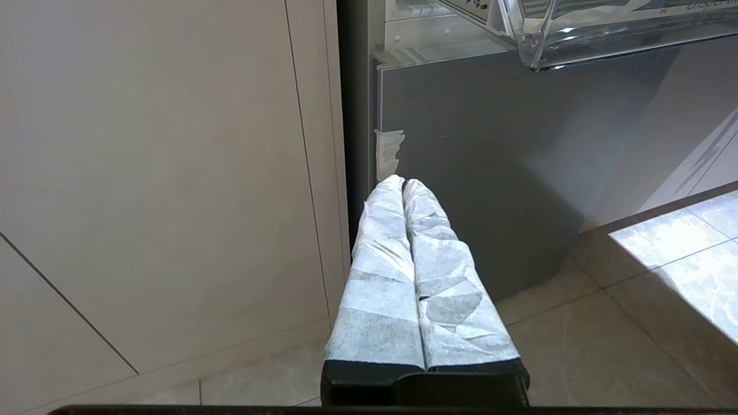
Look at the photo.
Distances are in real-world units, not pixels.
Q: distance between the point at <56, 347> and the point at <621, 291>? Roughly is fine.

Straight line: 57 in.

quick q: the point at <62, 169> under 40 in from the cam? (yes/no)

yes

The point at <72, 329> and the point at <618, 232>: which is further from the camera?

I'd go with the point at <618, 232>.

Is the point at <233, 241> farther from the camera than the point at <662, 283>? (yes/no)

no

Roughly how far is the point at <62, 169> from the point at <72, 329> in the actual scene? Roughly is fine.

Roughly 14 in.

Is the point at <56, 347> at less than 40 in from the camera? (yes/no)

yes

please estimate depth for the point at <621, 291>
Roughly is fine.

46 in from the camera.

